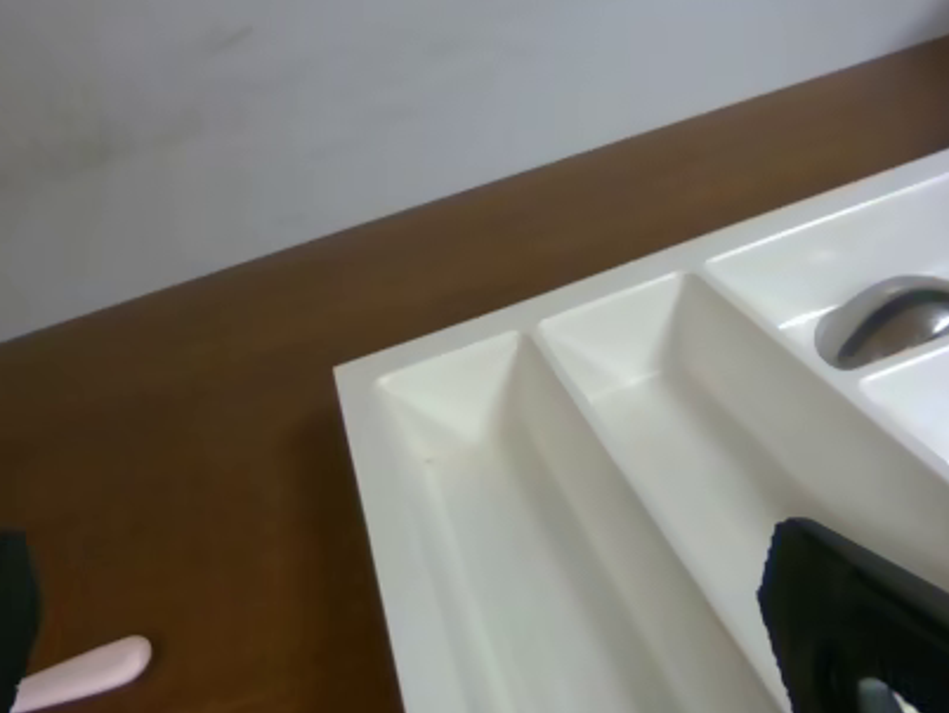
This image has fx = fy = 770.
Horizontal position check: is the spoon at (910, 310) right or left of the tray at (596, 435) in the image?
Right.

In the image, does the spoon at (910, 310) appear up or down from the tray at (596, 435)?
Up.

